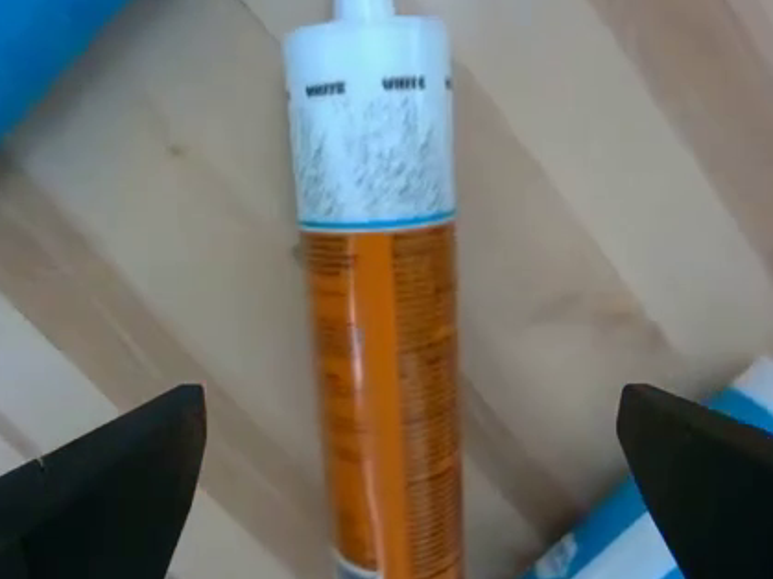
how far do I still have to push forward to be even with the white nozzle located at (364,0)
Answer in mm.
86mm
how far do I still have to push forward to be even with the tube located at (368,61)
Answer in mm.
73mm
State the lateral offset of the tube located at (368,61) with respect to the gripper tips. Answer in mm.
left 8mm
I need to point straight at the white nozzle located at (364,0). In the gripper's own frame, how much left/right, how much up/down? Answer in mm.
left 9mm, then up 75mm
